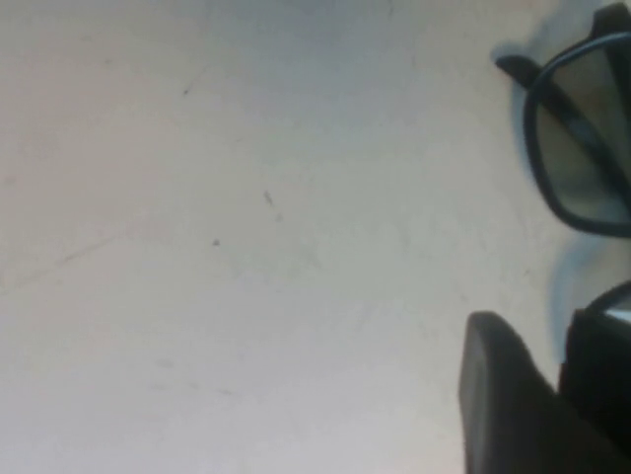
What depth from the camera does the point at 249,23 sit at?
215 millimetres

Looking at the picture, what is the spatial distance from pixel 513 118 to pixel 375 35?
59 millimetres

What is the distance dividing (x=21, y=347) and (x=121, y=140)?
8.3 cm

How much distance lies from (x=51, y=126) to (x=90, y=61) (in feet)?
0.088

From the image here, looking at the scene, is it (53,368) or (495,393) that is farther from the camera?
(53,368)

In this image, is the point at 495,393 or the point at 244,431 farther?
the point at 244,431

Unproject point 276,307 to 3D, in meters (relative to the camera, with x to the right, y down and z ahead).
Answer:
(-0.014, 0.022, 0.227)

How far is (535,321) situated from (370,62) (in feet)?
0.375

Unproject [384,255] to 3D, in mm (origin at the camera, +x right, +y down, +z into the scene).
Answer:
(27, 2, 228)

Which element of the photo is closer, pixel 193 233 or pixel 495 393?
pixel 495 393

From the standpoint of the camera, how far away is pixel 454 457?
0.761ft

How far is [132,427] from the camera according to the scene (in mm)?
219

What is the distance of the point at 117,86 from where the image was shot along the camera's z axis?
0.701 ft

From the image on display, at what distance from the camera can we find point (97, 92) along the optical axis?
0.214 meters

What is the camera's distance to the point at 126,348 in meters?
0.216

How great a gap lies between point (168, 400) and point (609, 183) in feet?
0.589

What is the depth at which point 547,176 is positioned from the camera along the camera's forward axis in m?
0.221

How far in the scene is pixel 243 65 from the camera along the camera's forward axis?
21.6 centimetres

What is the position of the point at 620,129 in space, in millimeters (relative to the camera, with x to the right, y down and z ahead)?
(110, -43, 216)

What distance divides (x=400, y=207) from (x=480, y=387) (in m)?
0.123

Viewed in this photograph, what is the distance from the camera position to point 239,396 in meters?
0.222
